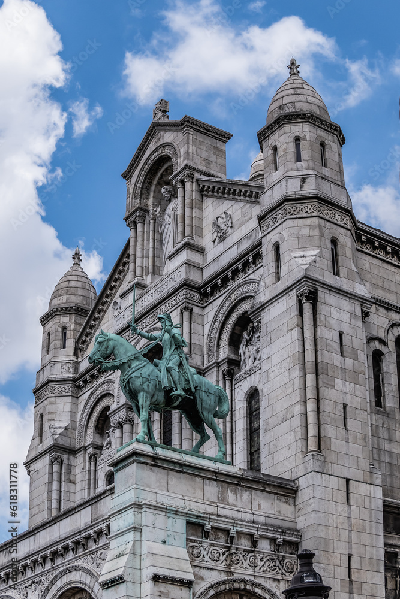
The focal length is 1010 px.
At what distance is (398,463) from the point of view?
113 feet

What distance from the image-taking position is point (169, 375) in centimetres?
2970

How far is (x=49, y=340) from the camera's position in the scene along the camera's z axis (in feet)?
166

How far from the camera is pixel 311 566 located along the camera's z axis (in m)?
19.1

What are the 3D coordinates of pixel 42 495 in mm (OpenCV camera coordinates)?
(-7198, 8936, 46031)

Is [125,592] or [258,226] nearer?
[125,592]

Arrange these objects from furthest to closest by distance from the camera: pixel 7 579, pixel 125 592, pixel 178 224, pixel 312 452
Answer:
pixel 178 224
pixel 7 579
pixel 312 452
pixel 125 592

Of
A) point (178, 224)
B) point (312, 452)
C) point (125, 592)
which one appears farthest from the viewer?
point (178, 224)

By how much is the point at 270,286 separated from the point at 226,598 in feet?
35.6

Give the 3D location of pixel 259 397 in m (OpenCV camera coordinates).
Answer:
(2.08, 3.40, 34.94)

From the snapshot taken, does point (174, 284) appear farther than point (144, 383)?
Yes

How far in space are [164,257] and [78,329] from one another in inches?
301

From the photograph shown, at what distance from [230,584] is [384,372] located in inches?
448

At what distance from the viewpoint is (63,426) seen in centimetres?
4706

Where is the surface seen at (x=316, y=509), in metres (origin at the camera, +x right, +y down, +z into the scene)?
(3.40, 6.15, 29.52)

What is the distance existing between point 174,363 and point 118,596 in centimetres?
711

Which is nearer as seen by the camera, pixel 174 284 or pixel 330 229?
pixel 330 229

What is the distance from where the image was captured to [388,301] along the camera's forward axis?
3734 centimetres

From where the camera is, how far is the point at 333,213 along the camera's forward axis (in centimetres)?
3484

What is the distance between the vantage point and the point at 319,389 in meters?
31.5

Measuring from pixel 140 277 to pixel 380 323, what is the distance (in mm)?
12472

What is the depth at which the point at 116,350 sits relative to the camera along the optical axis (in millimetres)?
30578

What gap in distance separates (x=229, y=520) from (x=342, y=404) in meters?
5.69
